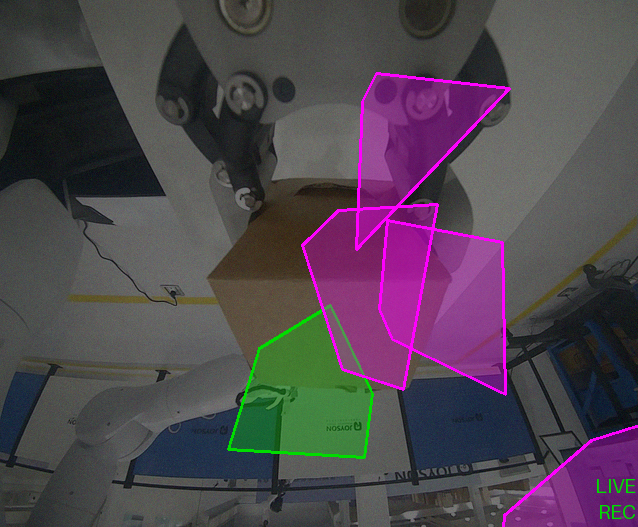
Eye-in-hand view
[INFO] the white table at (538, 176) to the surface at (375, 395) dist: 3.07m
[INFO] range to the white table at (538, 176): 0.34m
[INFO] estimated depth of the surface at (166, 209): 0.68m
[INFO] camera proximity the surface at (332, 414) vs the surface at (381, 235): the surface at (381, 235)
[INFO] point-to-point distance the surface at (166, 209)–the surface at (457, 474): 3.58m
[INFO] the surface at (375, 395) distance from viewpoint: 2.84m
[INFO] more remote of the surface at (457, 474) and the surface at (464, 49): the surface at (457, 474)
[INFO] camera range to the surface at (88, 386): 2.70m
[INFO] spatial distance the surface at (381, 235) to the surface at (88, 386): 4.33m
